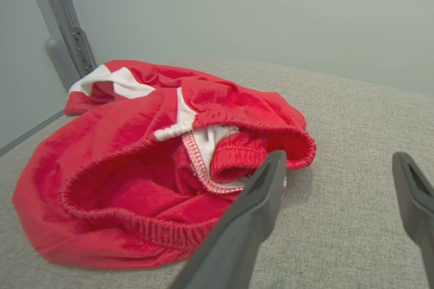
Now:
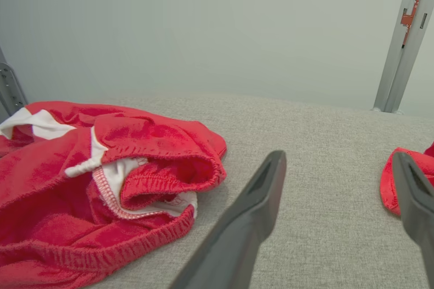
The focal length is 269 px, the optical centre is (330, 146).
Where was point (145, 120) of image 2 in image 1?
[228, 86]
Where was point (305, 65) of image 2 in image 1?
[366, 44]
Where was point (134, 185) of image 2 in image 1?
[226, 156]
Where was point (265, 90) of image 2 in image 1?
[321, 69]
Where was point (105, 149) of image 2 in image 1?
[194, 113]
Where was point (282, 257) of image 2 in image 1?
[379, 254]
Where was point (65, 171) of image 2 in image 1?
[153, 133]
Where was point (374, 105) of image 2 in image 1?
out of view
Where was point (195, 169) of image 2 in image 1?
[283, 144]
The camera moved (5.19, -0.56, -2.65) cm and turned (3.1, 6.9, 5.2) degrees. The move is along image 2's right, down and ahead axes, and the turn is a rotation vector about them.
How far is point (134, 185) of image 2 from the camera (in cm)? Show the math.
In image 1: (226, 156)
Lens distortion: too large to triangulate
Depth by eye ≈ 17.5 cm
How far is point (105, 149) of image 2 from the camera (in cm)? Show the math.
In image 1: (194, 113)
Lens distortion: too large to triangulate
Depth by eye ≈ 18.9 cm
